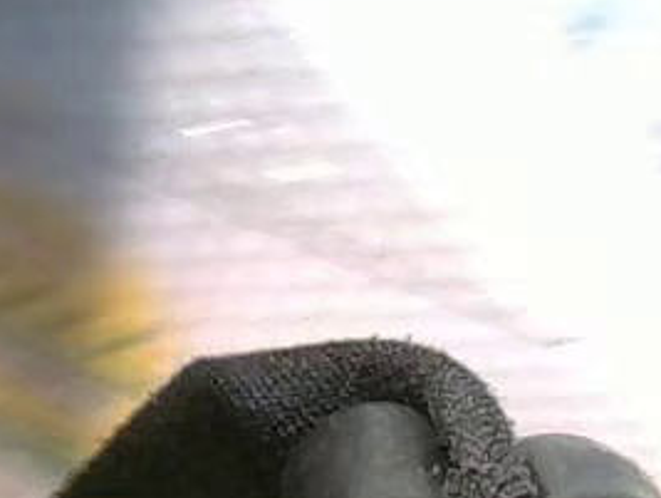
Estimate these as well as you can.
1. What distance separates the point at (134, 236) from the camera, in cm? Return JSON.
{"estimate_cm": 23.1}
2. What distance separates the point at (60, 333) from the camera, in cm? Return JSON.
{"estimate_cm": 24.9}
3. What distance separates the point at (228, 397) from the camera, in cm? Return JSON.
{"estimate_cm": 9.3}
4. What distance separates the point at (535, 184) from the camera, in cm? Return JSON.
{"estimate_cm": 21.6}
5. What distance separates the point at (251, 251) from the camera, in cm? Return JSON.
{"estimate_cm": 22.8}
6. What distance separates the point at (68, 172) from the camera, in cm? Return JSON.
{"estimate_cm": 22.7}
